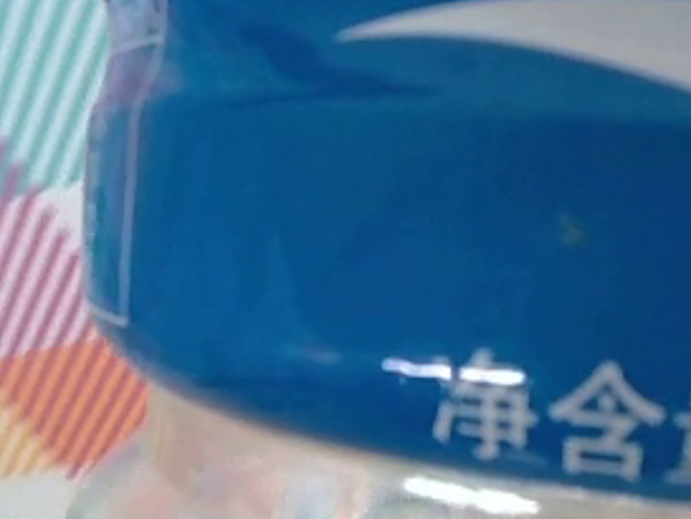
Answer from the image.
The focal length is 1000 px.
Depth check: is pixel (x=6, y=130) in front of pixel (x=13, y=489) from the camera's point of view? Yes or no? Yes.
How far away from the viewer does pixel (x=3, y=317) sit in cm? Around 49.8 centimeters.
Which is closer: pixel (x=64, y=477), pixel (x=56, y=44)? Pixel (x=56, y=44).
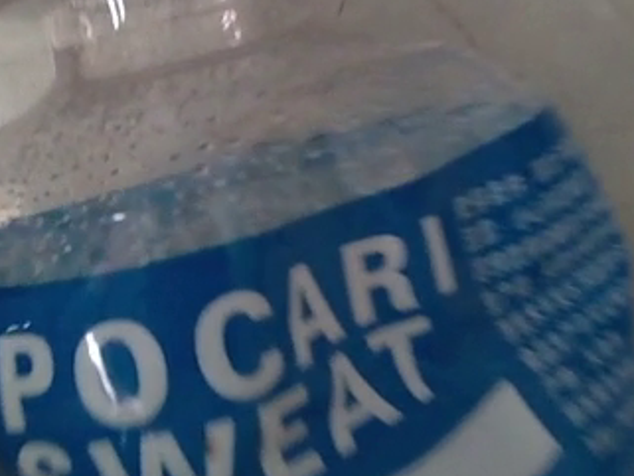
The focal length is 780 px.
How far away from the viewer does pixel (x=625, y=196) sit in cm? Around 10.1 centimeters.
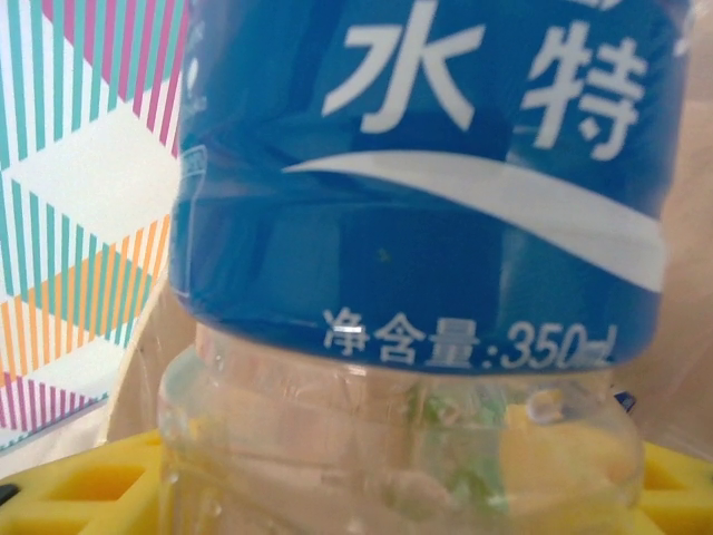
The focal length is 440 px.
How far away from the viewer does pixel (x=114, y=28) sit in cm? Around 22.8 centimeters.
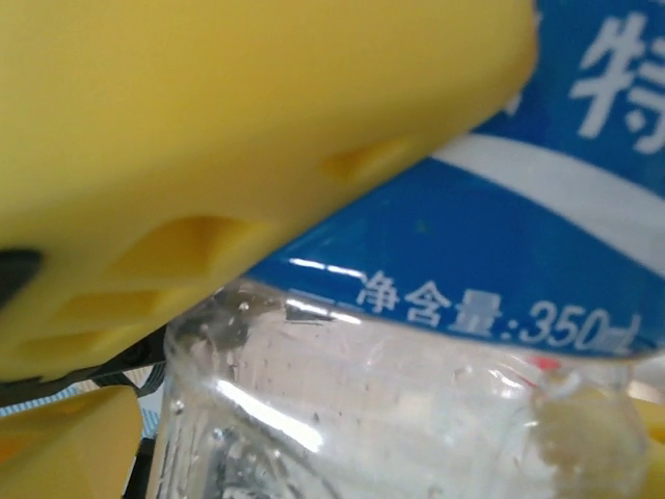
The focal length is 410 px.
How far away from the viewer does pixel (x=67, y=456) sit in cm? Around 6.9 centimeters.
